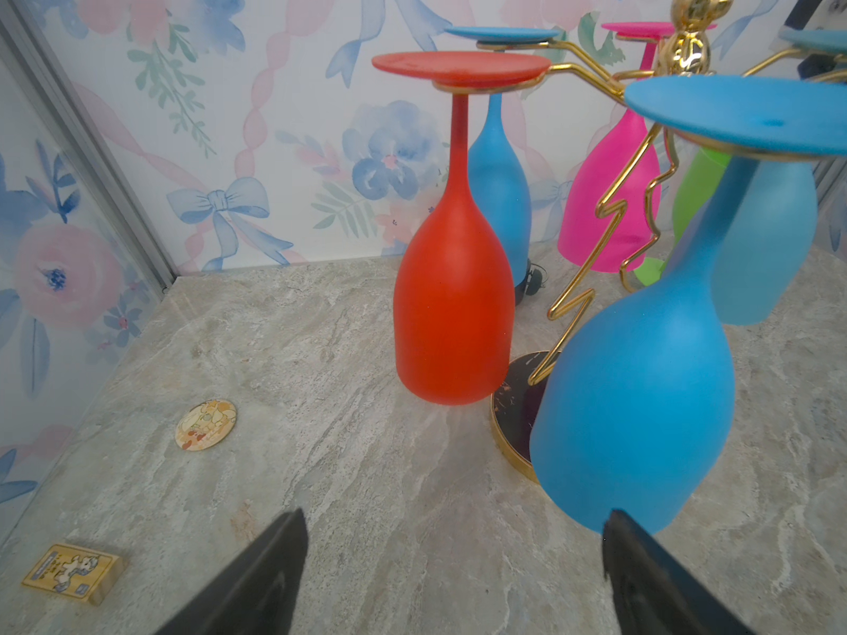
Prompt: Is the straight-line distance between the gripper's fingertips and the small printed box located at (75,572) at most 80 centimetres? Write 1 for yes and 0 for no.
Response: 1

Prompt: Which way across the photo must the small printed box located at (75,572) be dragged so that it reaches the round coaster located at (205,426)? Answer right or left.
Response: right

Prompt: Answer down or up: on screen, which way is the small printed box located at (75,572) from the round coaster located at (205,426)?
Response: down

